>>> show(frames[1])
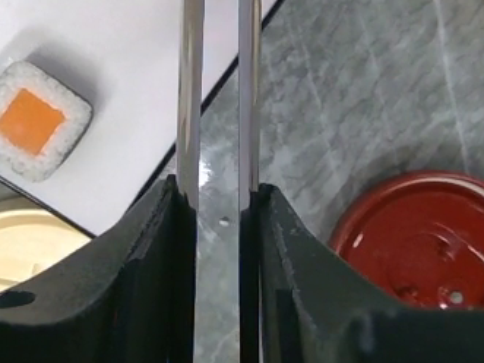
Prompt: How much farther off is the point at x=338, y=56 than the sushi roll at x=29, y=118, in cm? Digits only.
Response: 5.3

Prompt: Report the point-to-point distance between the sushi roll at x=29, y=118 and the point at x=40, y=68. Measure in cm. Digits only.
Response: 2.2

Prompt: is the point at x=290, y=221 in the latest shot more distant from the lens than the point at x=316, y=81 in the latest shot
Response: nope

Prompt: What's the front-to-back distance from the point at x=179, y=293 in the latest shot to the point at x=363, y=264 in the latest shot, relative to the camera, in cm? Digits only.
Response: 18.6

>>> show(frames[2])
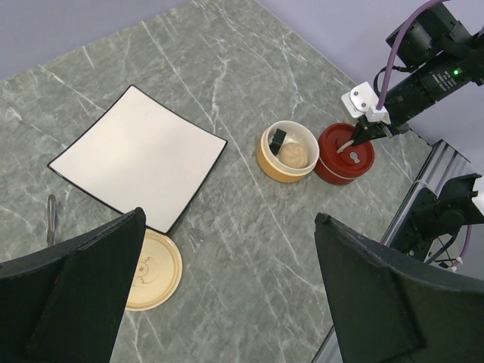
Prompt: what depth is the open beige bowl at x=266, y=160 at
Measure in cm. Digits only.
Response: 54.4

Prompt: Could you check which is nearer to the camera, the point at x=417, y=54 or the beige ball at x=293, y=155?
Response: point at x=417, y=54

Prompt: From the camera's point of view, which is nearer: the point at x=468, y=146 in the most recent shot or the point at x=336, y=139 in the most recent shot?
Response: point at x=336, y=139 in the most recent shot

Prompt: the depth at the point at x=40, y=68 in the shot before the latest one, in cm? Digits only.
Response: 23.5

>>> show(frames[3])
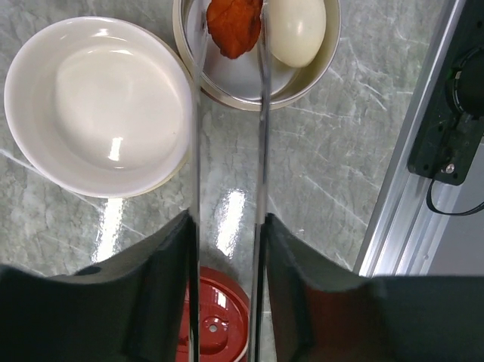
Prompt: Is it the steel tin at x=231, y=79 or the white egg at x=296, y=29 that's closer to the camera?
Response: white egg

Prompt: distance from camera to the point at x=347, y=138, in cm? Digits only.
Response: 28.2

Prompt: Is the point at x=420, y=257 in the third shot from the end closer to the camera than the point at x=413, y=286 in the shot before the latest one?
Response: nope

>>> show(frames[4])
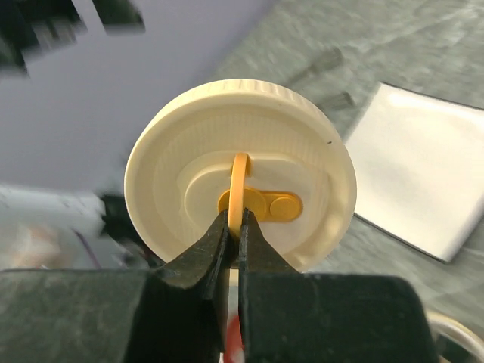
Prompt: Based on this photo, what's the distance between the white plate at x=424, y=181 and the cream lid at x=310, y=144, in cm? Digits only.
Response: 35.5

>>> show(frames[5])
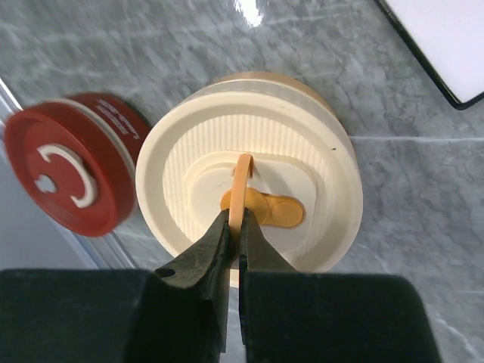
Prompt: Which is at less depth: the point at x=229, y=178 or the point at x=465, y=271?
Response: point at x=229, y=178

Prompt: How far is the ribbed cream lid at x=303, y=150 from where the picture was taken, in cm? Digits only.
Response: 13.2

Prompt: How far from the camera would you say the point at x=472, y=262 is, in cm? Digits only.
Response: 21.3

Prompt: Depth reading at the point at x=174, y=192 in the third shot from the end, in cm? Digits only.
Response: 25.8

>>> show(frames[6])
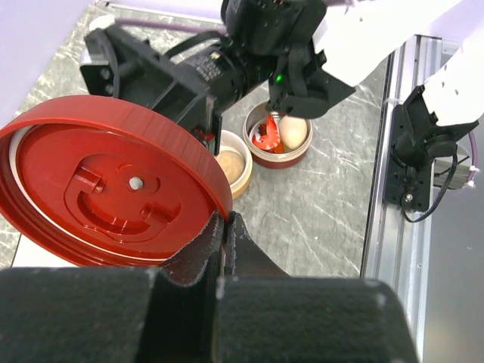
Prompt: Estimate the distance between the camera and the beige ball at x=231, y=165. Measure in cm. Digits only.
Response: 47.4

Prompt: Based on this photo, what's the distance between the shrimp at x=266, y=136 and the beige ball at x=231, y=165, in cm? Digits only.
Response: 7.7

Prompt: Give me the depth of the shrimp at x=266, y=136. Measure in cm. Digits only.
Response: 49.1

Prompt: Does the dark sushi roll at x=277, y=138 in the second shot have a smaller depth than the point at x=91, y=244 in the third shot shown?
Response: nope

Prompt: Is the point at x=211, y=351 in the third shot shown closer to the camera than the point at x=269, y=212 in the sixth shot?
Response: yep

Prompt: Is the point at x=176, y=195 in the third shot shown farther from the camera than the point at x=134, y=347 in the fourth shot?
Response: yep

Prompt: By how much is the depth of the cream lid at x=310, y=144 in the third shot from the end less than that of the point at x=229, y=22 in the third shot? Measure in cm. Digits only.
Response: 2.6

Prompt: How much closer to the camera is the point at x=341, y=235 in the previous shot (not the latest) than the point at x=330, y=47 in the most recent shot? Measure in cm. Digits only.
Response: 10.8

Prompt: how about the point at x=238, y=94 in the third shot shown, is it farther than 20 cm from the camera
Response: yep

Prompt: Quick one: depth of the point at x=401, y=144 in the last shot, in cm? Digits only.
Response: 48.0

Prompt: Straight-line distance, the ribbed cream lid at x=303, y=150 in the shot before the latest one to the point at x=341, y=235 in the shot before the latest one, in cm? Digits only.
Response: 4.6

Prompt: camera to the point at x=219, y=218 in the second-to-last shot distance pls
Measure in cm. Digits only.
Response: 12.7

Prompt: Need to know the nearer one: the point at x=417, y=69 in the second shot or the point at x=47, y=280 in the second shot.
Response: point at x=47, y=280 in the second shot

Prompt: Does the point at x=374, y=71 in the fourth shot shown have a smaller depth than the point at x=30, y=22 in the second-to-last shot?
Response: nope

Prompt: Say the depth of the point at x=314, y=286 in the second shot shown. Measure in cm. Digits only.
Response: 50.8

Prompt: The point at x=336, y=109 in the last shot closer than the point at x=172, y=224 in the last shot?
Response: nope

